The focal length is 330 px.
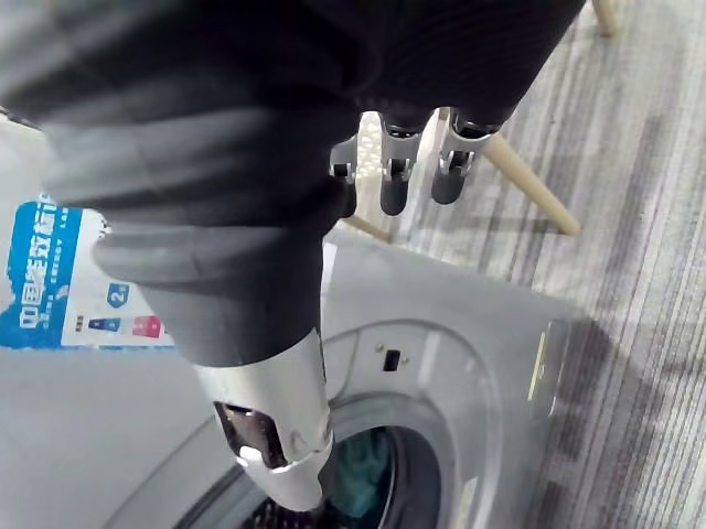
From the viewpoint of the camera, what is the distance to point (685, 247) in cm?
46.1

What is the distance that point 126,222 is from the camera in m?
0.053

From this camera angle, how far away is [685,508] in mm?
420

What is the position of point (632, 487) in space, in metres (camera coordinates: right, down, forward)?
(0.410, 0.300, 0.464)

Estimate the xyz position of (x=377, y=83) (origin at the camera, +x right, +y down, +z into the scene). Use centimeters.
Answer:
(0.6, -3.7, 6.4)

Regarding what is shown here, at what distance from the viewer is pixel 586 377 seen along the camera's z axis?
525 mm

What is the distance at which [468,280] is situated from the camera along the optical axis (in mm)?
302

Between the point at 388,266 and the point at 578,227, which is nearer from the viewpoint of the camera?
the point at 388,266

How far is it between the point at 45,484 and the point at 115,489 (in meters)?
0.026

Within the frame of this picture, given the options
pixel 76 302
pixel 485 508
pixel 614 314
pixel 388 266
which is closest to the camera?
pixel 76 302

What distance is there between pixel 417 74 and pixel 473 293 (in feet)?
0.902

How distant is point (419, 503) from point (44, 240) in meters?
0.422

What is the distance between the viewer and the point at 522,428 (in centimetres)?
45.8

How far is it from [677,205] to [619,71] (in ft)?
0.823

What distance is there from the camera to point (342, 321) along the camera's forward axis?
208 millimetres

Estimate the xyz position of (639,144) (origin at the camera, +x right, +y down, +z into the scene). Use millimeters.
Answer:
(461, -207, 516)

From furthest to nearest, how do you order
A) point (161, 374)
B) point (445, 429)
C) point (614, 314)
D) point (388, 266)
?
point (614, 314) > point (445, 429) > point (388, 266) > point (161, 374)

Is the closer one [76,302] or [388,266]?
[76,302]

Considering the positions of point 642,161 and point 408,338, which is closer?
point 408,338

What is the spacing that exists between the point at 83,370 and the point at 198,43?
5.21 inches

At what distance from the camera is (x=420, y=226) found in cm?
80.3

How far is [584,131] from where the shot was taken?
1.878ft

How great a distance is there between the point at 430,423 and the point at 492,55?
31.0cm
